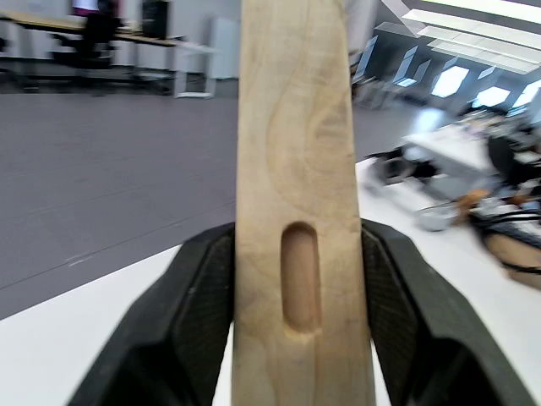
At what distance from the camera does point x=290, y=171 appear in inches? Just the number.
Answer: 3.3
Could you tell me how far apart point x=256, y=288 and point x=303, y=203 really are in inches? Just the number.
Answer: 1.2
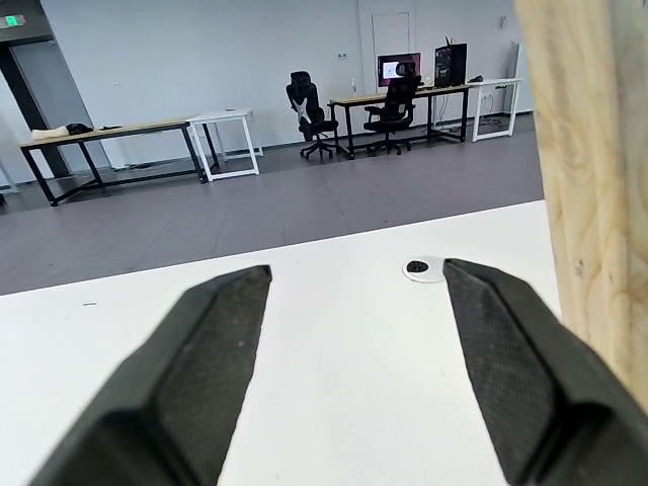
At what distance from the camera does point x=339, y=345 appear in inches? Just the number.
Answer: 10.8
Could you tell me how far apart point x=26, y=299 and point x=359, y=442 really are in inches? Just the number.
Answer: 18.1
